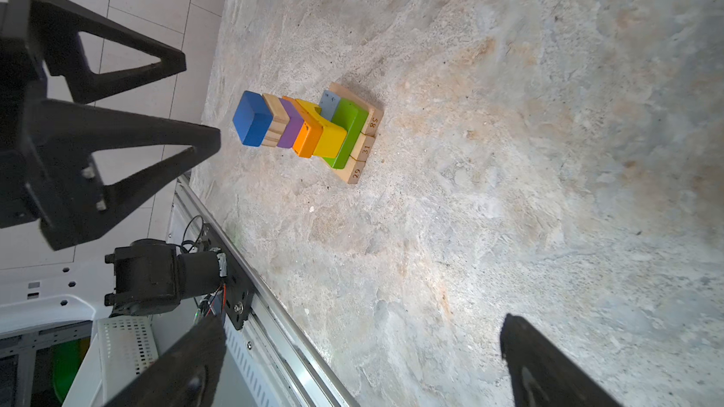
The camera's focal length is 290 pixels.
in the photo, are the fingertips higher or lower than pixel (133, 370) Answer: higher
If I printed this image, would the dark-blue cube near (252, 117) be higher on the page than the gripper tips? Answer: yes
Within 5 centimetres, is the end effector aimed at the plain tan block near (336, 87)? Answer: yes
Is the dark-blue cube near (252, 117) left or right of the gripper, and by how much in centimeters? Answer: 8.2 centimetres to the left
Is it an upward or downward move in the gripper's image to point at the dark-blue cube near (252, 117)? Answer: up
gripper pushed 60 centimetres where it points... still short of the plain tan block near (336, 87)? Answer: no
